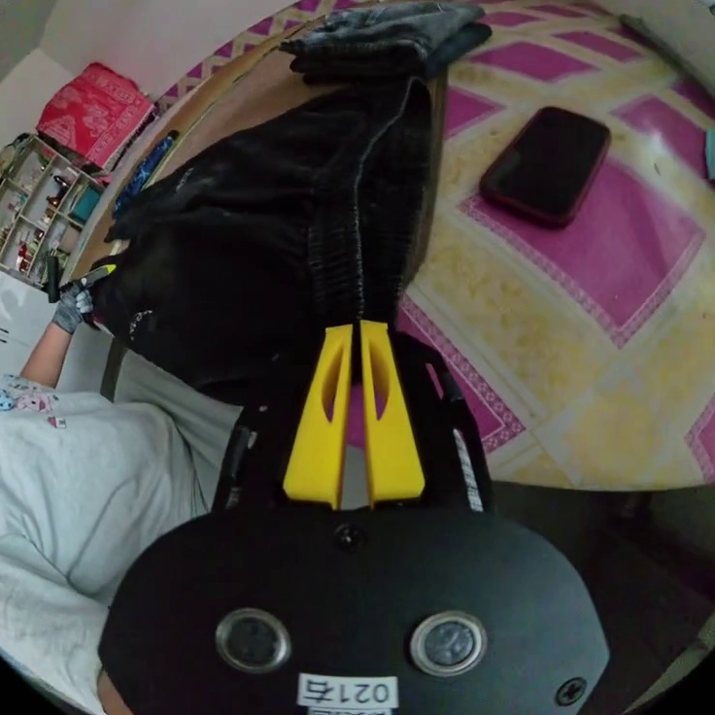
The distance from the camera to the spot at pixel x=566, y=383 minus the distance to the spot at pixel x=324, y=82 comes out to -25 centimetres.
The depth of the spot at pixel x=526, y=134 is 24 centimetres.
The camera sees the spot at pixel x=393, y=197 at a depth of 30 centimetres.
